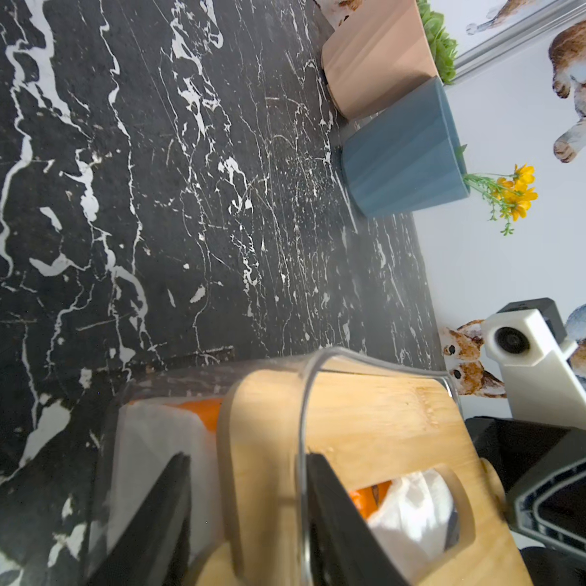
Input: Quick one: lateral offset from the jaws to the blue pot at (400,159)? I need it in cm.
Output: 16.8 cm to the right
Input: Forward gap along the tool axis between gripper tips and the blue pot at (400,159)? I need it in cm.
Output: around 32.8 cm
